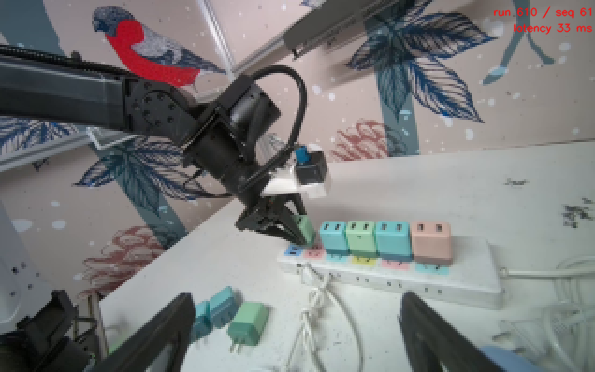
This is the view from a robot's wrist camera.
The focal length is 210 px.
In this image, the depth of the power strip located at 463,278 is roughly 231 millimeters.
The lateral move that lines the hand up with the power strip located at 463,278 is 187 millimeters to the right.
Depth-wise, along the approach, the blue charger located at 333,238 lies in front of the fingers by 184 millimeters.
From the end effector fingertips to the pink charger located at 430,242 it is 218 millimeters.
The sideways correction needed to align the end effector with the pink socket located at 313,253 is 33 millimeters to the right.
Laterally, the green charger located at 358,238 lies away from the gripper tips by 90 millimeters to the right.
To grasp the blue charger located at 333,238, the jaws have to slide right.
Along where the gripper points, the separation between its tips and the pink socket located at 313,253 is 204 millimeters.
